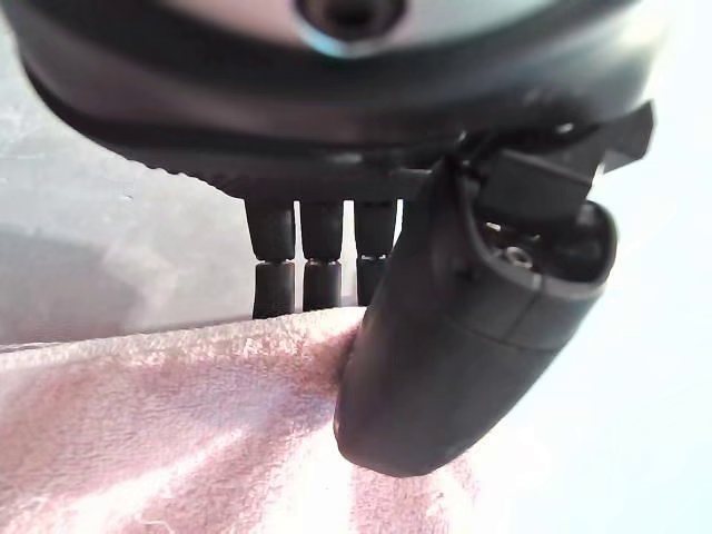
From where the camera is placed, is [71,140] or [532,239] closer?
[532,239]

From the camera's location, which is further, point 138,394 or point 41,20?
point 138,394

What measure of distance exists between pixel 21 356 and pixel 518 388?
0.495 feet

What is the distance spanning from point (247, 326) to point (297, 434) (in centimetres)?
3.9

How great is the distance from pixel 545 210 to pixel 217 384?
0.333 feet

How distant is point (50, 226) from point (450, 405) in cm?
21.5

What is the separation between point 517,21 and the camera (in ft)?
0.13

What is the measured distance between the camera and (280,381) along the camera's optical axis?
10.8 centimetres

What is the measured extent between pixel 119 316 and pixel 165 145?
16.2cm

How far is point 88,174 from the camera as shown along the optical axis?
0.18 m

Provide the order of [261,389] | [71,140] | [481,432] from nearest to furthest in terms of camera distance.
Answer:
[481,432], [261,389], [71,140]

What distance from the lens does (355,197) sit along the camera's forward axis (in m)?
0.10

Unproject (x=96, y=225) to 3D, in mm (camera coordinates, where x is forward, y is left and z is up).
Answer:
(179, 138, 29)

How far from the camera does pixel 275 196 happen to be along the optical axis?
102 millimetres

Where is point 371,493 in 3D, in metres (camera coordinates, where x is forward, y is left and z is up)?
(0.123, -0.005, -0.077)

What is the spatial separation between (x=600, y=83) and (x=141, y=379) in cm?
13.6

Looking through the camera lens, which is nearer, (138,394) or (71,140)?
(138,394)

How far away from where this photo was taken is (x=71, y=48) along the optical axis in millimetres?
45

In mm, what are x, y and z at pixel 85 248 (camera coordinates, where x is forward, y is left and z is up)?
(178, 143, 17)

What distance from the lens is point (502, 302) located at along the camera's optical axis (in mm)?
49

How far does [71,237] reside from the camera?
176mm

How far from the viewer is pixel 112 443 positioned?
0.11 meters

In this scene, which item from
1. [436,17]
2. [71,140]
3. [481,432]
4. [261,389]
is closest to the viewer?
[436,17]
